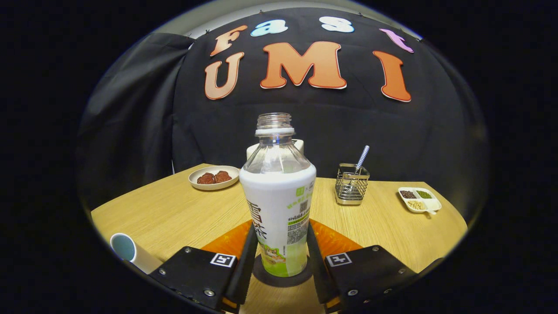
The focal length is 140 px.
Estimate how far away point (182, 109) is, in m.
0.651
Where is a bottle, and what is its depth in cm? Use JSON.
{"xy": [277, 171], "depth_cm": 8.6}
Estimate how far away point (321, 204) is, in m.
0.311
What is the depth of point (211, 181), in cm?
35.2
